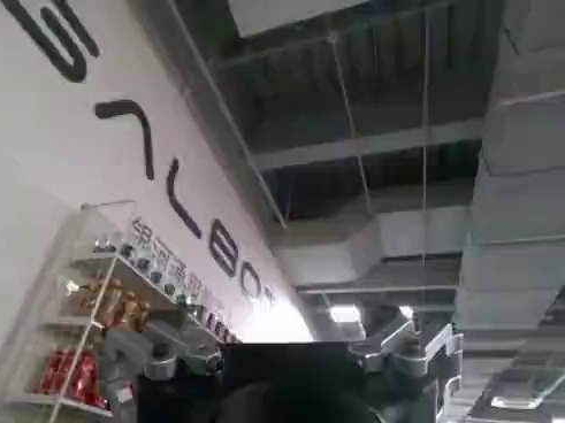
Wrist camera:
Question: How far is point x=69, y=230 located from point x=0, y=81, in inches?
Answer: Roughly 2.5 inches.

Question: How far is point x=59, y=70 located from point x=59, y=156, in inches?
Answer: Roughly 1.6 inches.

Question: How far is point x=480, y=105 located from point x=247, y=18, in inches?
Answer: Roughly 7.9 inches.

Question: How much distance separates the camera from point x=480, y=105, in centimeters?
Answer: About 32.0 centimeters from the camera.

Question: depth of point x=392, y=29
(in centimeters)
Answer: Looks like 34.0 centimeters.

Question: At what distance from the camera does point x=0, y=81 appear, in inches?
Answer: 5.4 inches or so.

